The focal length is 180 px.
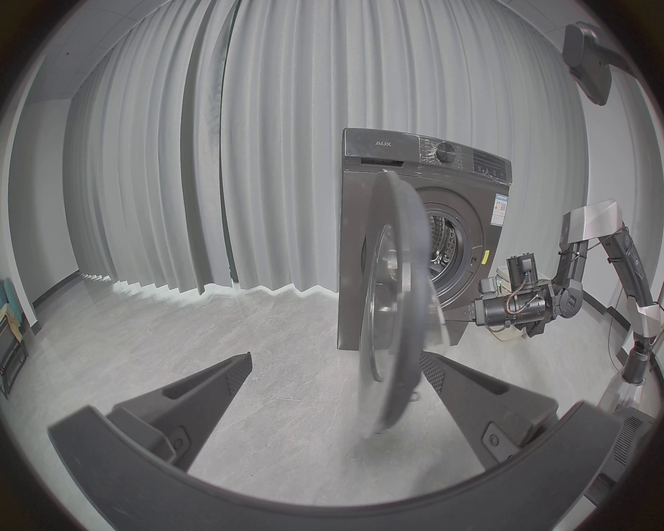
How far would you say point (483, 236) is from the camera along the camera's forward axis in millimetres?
518

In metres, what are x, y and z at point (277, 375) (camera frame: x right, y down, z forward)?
(-0.220, 0.451, 0.650)

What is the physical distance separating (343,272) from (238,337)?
657mm

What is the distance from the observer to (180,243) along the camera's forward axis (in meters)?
0.933

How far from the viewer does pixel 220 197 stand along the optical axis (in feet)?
3.073

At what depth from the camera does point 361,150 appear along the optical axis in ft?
1.434

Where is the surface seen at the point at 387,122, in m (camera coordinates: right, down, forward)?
(0.319, -0.811, 0.826)

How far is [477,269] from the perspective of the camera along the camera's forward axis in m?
0.568

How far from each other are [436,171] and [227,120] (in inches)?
43.64

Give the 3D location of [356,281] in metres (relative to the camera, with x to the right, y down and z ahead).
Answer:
(0.085, 0.055, 0.610)

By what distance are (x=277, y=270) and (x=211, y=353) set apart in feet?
2.147

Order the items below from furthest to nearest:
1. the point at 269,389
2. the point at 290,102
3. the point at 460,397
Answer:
the point at 290,102, the point at 269,389, the point at 460,397

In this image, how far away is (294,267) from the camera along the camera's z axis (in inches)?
46.01

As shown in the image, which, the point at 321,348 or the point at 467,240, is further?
the point at 321,348

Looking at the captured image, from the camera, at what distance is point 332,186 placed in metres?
0.954

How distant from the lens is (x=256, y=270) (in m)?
1.202

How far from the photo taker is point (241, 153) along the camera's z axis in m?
0.888

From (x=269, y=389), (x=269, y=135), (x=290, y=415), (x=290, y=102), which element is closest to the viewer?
(x=290, y=415)

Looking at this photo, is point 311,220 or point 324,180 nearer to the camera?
point 324,180

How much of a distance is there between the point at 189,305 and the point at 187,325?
229 millimetres

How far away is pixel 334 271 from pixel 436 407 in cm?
88.9

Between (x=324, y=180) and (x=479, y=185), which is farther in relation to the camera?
(x=324, y=180)

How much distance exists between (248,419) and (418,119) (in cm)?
163.7
